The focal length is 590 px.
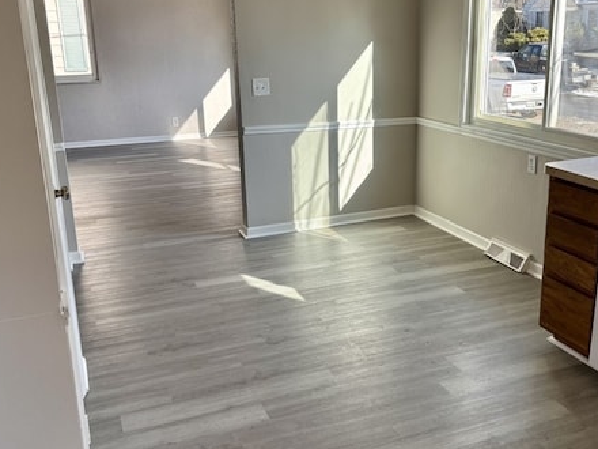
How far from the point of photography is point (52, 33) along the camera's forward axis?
318 inches

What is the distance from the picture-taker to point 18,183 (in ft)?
4.43

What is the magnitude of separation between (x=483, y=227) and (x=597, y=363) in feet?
5.96

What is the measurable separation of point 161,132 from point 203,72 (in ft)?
3.53

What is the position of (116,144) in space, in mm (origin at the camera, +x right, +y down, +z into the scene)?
(-2602, -1139, 8561)

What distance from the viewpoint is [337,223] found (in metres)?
4.99

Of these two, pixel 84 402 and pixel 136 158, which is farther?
pixel 136 158

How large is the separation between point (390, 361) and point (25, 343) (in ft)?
6.05

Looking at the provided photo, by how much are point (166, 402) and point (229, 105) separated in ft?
22.7

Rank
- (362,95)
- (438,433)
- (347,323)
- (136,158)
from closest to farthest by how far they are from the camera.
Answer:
(438,433)
(347,323)
(362,95)
(136,158)

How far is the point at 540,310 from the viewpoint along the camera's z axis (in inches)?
117

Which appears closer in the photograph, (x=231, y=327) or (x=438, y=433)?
(x=438, y=433)

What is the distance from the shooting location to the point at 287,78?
447 centimetres

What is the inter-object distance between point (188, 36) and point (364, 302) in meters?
6.26

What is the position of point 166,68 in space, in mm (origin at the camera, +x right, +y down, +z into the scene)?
(-1902, -2242, 8557)

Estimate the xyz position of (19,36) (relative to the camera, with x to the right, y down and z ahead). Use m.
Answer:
(-0.59, -0.40, 1.28)

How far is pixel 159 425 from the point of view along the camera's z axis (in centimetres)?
249

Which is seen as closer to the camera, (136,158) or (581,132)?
(581,132)

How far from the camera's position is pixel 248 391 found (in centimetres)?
270

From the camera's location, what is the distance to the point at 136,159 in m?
7.61

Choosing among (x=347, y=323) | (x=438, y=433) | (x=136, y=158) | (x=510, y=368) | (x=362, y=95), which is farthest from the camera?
(x=136, y=158)

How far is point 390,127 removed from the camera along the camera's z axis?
4.91 metres

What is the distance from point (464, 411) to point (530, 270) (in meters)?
1.65
